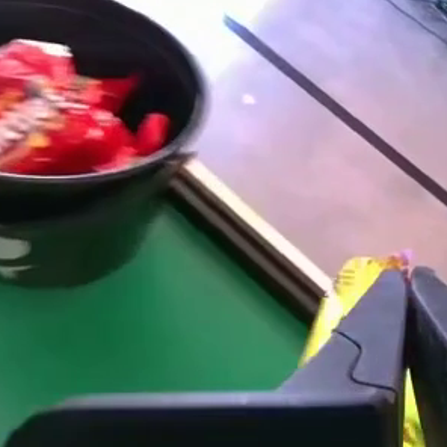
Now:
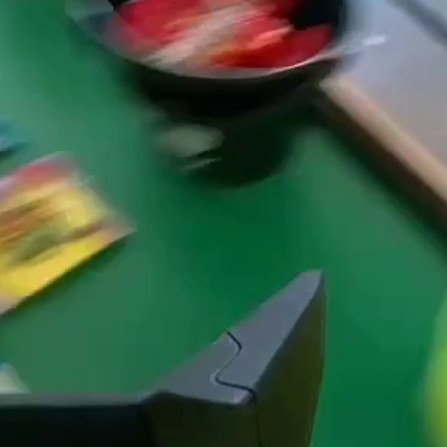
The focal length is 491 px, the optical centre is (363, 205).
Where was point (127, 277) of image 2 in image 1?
out of view
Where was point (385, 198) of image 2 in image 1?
[240, 289]
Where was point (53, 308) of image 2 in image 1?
out of view
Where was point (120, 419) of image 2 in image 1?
on the gripper
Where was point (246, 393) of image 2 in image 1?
on the gripper
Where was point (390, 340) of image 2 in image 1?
out of view
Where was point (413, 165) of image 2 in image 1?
[268, 253]
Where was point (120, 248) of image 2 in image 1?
out of view
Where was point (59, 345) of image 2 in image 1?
out of view
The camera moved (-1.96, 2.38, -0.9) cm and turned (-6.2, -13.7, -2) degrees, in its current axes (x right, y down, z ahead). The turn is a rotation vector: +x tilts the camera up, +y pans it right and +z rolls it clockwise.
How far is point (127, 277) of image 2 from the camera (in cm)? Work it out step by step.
Match in image 1: out of view, so can't triangulate
Depth by eye ≈ 28.1 cm
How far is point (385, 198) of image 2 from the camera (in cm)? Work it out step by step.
Match in image 1: (240, 289)
Lens distortion: small
Without the rotation = (240, 289) rotated by (6.2, 13.7, 2) degrees = (359, 231)
Parallax in y = 231 - 198 = 33 px
Pixels from centre = 231 - 205 = 26 px
Depth = (focal length × move down - pixels from centre × move ahead) / parallax = (491 × 2.38 - 26 × (-0.9)) / 33 = (1168.58 - (-23.4)) / 33 = 1191.98 / 33 = 36.1 cm
